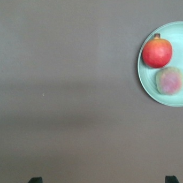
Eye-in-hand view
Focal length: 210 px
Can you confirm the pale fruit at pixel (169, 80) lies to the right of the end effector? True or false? True.
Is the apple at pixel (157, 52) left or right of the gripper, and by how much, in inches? 4.5 inches right or so.
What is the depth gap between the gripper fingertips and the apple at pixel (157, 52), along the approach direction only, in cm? Looks like 38.5 centimetres.
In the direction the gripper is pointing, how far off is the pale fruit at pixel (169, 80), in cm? About 38.7 centimetres.
